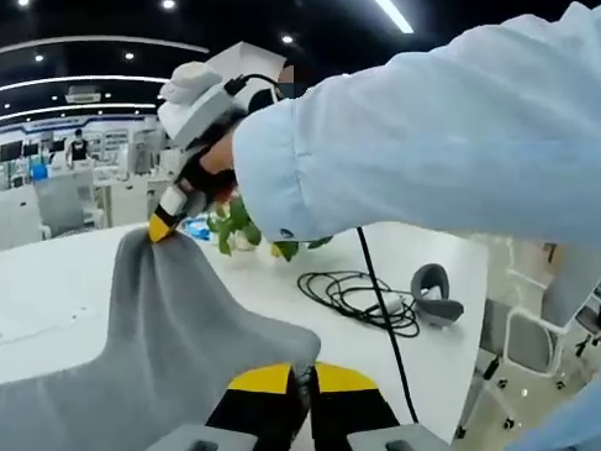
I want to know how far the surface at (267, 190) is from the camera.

17.4 cm

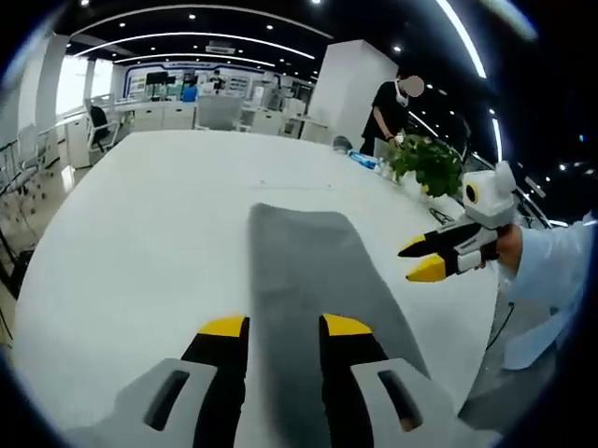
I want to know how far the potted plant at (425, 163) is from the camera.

68.6 cm

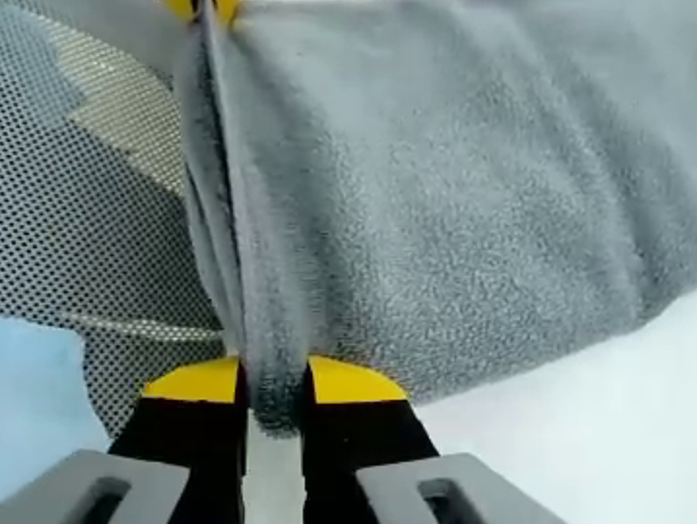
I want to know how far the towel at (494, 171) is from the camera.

13.5 cm

